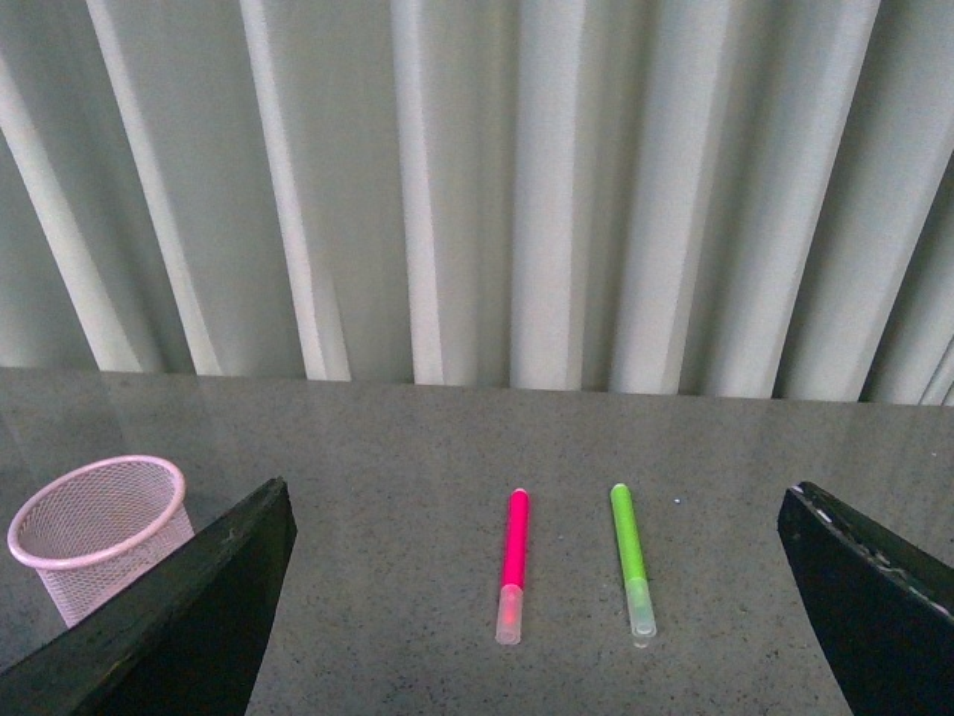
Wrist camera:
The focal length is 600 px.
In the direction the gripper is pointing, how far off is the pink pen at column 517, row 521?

About 25.7 centimetres.

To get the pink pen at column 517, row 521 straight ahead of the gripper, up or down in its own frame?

Down.

